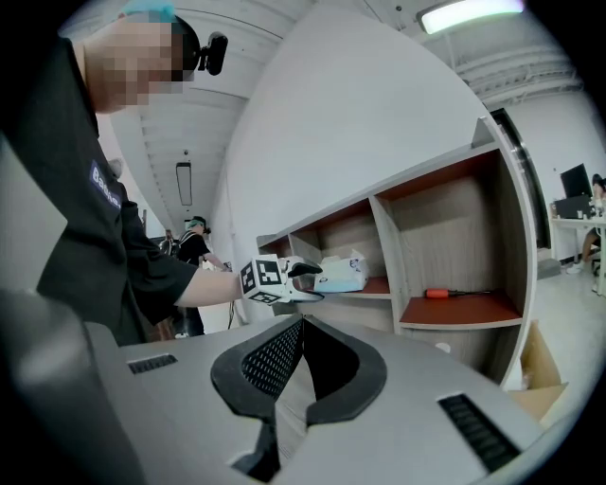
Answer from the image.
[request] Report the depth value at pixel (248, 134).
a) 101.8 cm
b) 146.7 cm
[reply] a)
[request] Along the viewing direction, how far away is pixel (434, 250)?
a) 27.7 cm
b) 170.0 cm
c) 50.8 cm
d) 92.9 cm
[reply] a)
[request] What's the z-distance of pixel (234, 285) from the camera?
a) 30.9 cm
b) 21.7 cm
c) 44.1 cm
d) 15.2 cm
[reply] a)
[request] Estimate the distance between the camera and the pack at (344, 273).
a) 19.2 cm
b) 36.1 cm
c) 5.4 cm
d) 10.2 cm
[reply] b)
